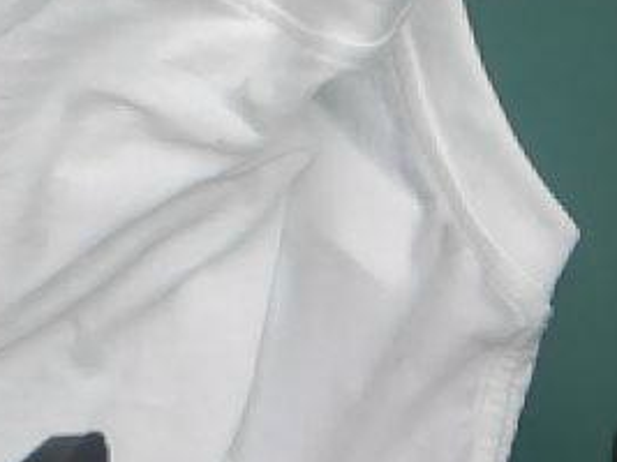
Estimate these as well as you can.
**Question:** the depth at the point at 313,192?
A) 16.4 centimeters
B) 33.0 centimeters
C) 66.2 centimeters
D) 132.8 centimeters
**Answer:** B) 33.0 centimeters

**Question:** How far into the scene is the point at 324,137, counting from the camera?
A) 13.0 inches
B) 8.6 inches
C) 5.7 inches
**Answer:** A) 13.0 inches

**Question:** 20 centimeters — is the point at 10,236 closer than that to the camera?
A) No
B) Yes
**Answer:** A) No

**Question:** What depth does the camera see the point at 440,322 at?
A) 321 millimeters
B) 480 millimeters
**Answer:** A) 321 millimeters

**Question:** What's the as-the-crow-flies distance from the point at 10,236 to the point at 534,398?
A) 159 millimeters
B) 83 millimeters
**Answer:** A) 159 millimeters

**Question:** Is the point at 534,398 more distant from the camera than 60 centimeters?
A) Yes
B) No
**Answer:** B) No

